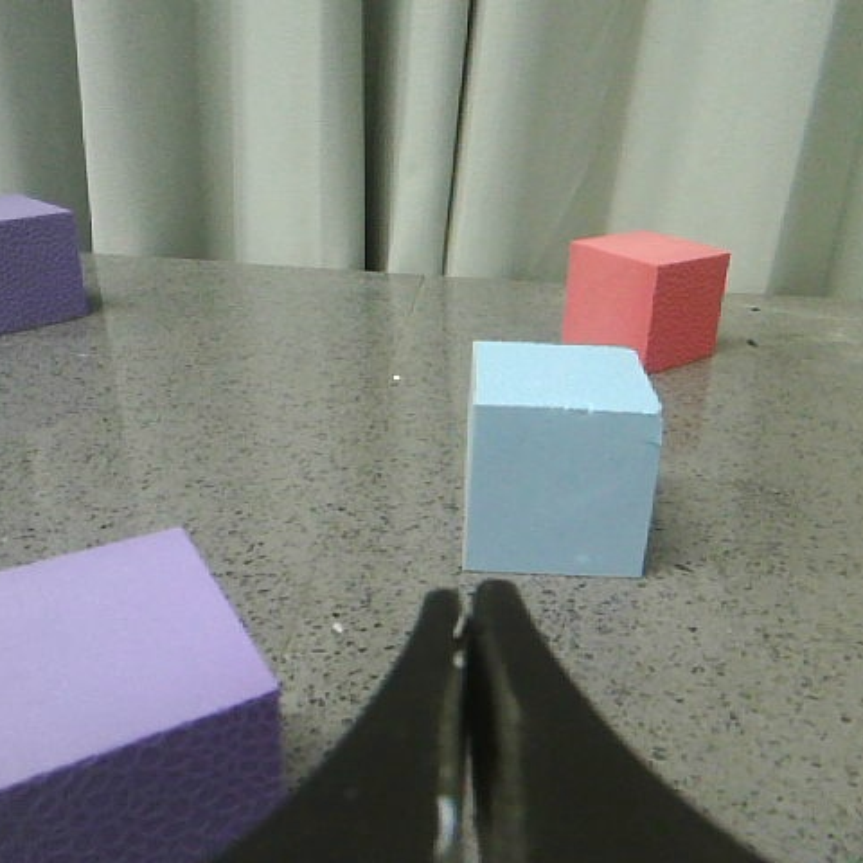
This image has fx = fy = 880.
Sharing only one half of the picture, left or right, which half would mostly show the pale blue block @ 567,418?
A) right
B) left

A) right

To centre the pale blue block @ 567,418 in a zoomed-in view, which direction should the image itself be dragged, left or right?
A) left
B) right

A) left

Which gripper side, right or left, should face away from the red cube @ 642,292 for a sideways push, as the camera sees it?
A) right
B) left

B) left

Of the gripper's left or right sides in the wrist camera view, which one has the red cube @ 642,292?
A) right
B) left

A) right

